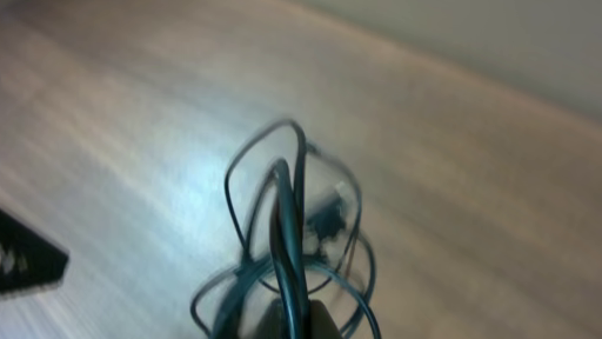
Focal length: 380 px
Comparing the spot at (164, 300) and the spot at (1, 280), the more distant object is the spot at (164, 300).
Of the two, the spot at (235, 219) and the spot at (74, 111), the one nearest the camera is the spot at (235, 219).
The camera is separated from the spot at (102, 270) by four hundred nine millimetres.
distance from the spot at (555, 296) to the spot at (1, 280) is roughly four hundred fourteen millimetres
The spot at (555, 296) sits three hundred forty-nine millimetres from the camera.
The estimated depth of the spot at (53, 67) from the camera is six hundred one millimetres.
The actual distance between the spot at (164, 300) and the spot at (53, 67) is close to four hundred forty-five millimetres.
